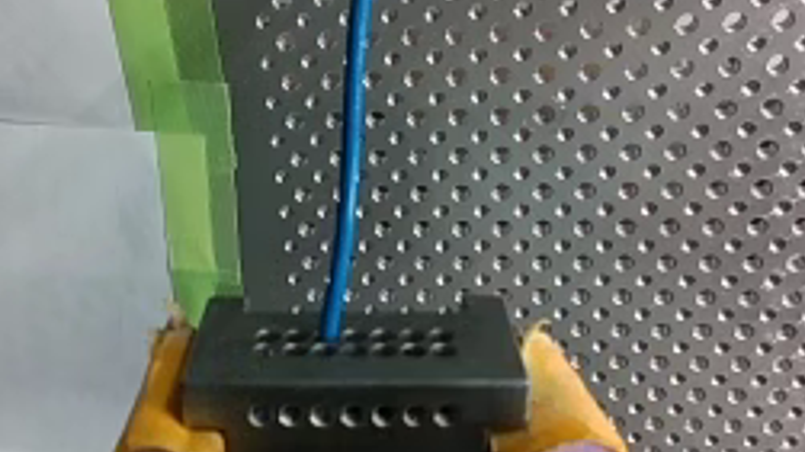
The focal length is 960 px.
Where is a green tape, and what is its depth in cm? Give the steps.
Pixel: (161, 78)
Endpoints: (127, 74), (218, 57)
Size in pixels = √((218 - 127)² + (74 - 57)²) = 93 px
Real size ≈ 4.8 cm
Distance = focal length × real size / size in pixels = 960 × 4.8 / 93 = 49.5 cm
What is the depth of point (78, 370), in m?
0.581
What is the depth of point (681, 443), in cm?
53.1
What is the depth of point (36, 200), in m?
0.525
